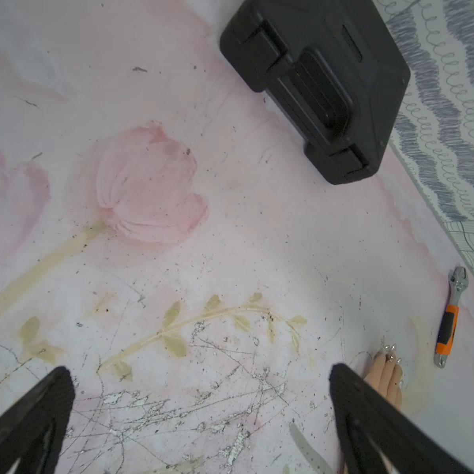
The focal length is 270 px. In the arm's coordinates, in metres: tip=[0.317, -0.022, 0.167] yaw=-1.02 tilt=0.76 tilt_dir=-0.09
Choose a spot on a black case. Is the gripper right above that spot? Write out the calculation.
Black case: pixel (315, 51)
Spot straight below the gripper: (113, 313)
Gap right in the picture ≈ 0.180 m
Gap up in the picture ≈ 0.246 m
Picture right, in the arm's axes = (cos(yaw), sin(yaw)) = (cos(-1.02), sin(-1.02)) = (0.523, -0.852)
Picture up, in the arm's axes = (-sin(yaw), cos(yaw)) = (0.852, 0.523)
Move = gap right · picture right + gap up · picture up = 0.180 · (0.523, -0.852) + 0.246 · (0.852, 0.523) = (0.304, -0.025) m
Goal = tip + move = (0.317, -0.022) + (0.304, -0.025) = (0.621, -0.047) m
Distance to move = √(0.304² + (-0.025)²) = 0.305 m
Lined up (within 0.02 m)? 0.305 ≥ 0.02, so no
